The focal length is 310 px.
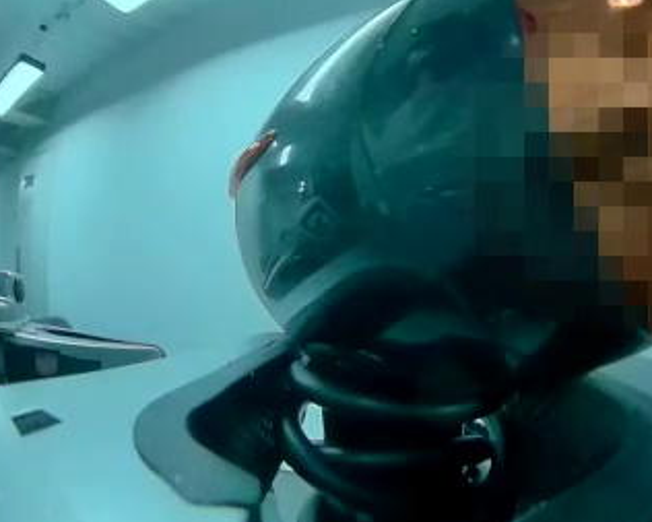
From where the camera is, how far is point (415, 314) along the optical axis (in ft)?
0.21

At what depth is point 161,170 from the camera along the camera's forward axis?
165.6 cm

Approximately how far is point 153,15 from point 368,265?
237.5cm

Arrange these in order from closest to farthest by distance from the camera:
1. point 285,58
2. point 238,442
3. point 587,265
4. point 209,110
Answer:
point 587,265 < point 238,442 < point 285,58 < point 209,110

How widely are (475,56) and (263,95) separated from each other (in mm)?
1503

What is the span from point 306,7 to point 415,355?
1656 mm

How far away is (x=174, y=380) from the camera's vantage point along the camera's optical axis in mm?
69

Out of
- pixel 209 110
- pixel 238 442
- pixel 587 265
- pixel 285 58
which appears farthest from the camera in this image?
pixel 209 110

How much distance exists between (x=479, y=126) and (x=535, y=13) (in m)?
0.02

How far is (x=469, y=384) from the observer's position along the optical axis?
0.07 meters

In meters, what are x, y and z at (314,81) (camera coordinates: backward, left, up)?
(-0.064, 0.004, 0.040)

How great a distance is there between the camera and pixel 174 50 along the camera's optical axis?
162.0 centimetres

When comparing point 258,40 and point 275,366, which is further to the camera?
point 258,40

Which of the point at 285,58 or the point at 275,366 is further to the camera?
the point at 285,58

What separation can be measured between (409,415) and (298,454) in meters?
0.03

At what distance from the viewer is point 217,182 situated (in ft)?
4.80

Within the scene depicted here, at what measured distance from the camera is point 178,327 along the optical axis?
5.394 feet

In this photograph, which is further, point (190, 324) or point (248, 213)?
point (190, 324)

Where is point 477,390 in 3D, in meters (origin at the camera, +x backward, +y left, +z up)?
(-0.071, -0.035, -0.034)

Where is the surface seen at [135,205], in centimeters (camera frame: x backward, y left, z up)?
(-178.1, 113.8, 27.9)

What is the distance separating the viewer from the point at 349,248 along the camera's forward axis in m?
0.06

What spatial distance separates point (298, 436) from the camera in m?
0.09
